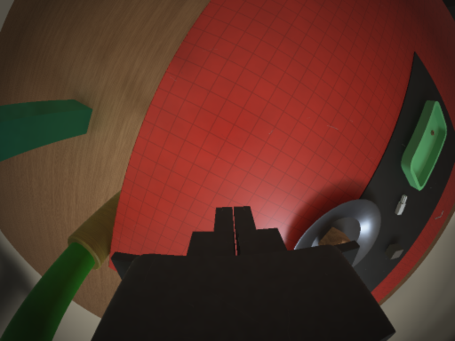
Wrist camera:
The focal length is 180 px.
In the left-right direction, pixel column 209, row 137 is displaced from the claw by 24mm left.
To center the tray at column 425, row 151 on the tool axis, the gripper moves 395mm right and 45mm up.
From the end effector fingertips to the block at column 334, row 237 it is 199mm.
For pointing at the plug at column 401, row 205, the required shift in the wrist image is down.
